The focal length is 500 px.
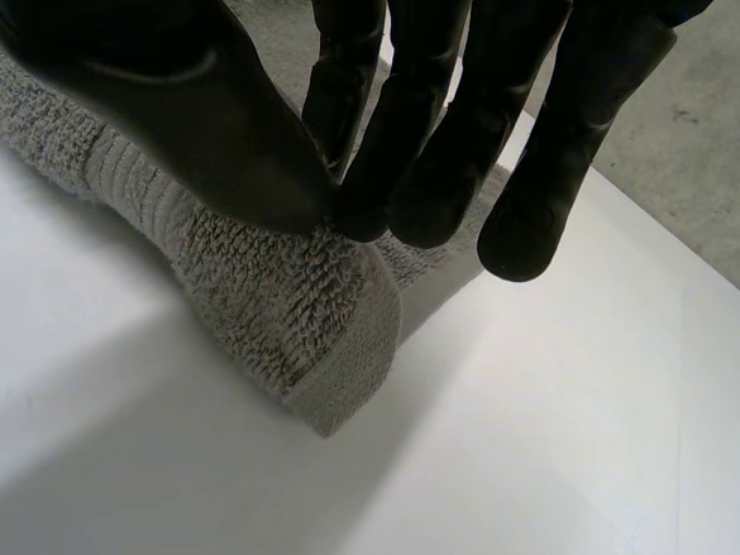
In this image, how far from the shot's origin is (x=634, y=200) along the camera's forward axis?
2.127 feet

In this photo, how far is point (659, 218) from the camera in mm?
642

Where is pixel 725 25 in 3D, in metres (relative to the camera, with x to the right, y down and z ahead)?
(0.388, -0.275, 0.549)

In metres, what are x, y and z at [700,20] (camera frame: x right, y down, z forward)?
(0.366, -0.285, 0.557)

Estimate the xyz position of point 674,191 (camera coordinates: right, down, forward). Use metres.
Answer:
(0.379, -0.107, 0.624)

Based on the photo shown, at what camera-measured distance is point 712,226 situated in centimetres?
61.7

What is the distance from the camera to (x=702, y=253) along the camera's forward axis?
632 mm

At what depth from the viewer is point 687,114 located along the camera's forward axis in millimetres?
592

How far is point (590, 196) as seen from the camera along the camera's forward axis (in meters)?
0.553

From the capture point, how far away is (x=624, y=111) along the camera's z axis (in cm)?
62.3

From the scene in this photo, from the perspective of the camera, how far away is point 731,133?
578 mm

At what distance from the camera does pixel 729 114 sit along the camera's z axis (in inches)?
22.56
